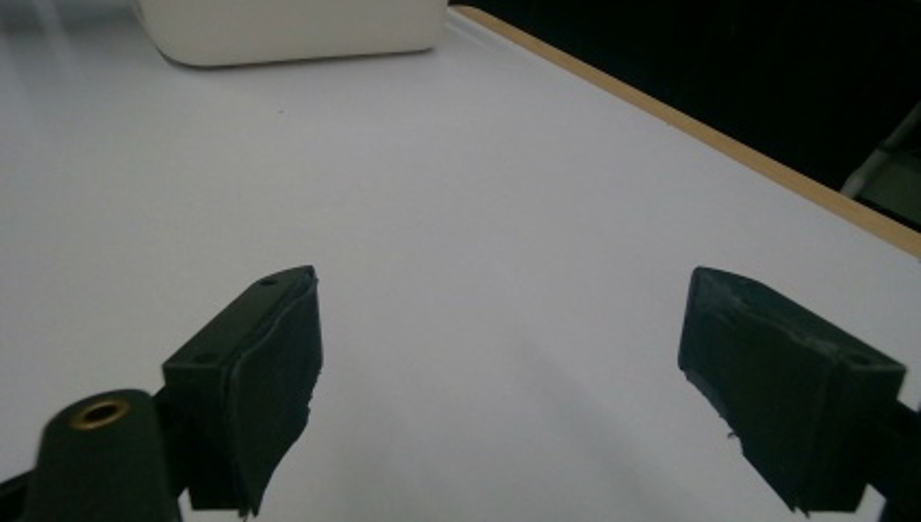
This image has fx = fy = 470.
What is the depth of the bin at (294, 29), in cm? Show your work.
Real span: about 23.2 cm
Edge pixels: (148, 33), (442, 33)
Span in the image = 442 - 148 = 294 px
Depth = focal length * real span / span in the image = 470 * 23.2 / 294 = 37.1 cm
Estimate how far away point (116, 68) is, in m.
0.327
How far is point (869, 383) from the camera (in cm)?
6.2
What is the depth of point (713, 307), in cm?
8.8
